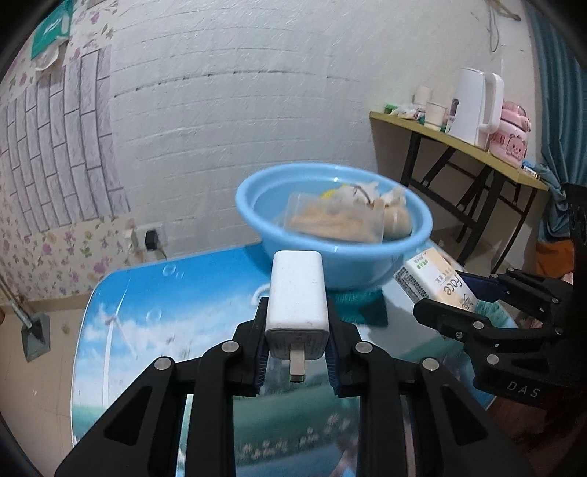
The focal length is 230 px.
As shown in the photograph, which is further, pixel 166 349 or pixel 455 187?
pixel 455 187

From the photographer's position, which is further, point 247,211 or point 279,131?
point 279,131

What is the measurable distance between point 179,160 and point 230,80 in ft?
0.96

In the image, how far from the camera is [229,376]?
0.07m

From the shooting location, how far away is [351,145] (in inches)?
30.27

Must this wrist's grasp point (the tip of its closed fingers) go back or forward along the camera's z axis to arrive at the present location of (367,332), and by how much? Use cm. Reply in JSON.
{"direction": "forward", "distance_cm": 9.0}

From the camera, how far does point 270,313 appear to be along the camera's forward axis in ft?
0.29

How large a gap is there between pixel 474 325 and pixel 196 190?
30.01 inches

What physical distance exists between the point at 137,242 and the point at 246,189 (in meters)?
0.67

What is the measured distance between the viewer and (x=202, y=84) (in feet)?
1.59

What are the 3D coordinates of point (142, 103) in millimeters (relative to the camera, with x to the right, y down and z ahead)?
(-442, -414, 444)

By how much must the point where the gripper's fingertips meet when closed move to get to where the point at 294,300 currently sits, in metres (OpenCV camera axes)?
(0.000, -0.012, -0.039)

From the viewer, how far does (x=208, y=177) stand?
2.201 ft

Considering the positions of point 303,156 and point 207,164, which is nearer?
point 207,164

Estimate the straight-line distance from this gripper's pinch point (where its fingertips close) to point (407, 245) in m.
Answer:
0.13

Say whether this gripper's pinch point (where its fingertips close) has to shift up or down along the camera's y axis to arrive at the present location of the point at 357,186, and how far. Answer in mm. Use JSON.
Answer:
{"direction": "up", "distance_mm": 123}

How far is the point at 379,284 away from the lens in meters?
0.28

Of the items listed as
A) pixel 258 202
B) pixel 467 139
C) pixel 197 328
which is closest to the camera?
pixel 197 328

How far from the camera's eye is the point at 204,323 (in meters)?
0.22

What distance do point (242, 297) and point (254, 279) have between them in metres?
0.03

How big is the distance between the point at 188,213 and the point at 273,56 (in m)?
0.59

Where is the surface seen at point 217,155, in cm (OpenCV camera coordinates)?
(-24.3, -28.2, 63.9)

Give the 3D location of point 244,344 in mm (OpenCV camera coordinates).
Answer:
(-19, 39, 81)

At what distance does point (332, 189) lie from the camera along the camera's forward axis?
1.255 ft

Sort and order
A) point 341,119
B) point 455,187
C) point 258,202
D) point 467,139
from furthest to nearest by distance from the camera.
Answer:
1. point 455,187
2. point 341,119
3. point 467,139
4. point 258,202

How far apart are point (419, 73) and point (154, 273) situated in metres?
1.11

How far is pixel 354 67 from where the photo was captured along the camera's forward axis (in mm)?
575
